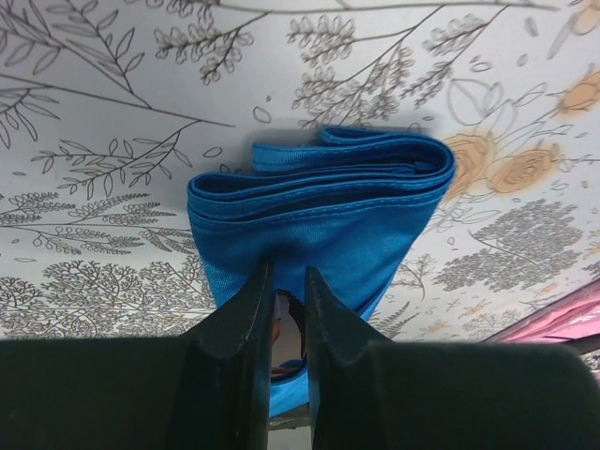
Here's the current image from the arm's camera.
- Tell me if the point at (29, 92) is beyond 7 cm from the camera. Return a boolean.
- True
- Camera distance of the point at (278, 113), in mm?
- 114 mm.
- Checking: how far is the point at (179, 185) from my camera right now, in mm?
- 129 mm.
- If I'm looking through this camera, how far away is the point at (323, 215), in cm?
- 13.0 cm.
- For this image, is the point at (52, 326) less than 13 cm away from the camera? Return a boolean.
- False
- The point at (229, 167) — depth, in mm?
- 127 mm.
